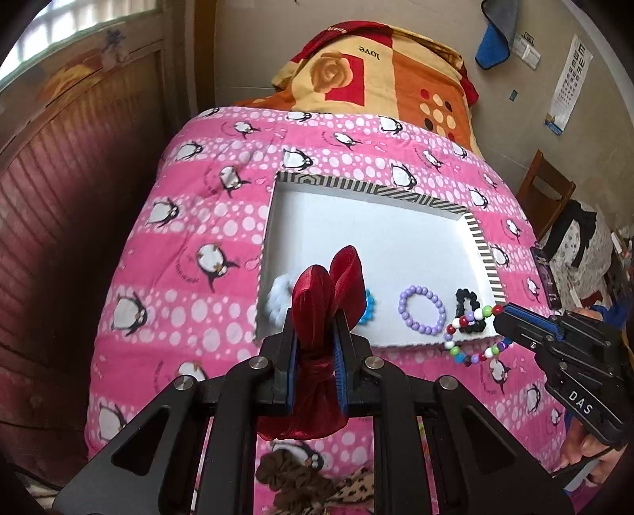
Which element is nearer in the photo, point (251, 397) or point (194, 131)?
point (251, 397)

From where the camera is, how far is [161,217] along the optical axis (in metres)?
0.271

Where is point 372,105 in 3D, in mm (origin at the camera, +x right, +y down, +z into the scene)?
(129, -336, 448)

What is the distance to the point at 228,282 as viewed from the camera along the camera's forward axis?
25.5cm

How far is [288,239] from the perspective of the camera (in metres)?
0.297

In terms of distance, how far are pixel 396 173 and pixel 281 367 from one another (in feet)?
1.341

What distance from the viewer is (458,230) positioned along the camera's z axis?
0.369 metres

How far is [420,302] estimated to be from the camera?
282 millimetres

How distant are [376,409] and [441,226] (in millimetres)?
371

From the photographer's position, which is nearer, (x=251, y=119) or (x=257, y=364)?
(x=257, y=364)

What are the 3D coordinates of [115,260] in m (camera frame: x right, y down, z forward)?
(-0.393, 0.001, 0.367)

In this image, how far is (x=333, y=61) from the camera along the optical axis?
0.434 m

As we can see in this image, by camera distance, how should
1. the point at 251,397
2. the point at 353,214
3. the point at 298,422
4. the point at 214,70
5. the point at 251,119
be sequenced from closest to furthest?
1. the point at 251,397
2. the point at 298,422
3. the point at 353,214
4. the point at 251,119
5. the point at 214,70

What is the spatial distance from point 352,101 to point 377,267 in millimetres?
379

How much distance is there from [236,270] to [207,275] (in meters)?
0.035

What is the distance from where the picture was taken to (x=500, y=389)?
0.755ft

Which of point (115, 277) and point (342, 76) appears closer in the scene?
point (115, 277)

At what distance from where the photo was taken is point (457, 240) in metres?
0.356

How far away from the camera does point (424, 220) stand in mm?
362

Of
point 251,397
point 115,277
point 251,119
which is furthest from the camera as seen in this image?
point 251,119

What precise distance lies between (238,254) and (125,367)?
0.613 feet

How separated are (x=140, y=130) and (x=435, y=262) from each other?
0.615 metres

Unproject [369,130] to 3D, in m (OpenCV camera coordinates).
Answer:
(0.110, -0.257, 0.432)
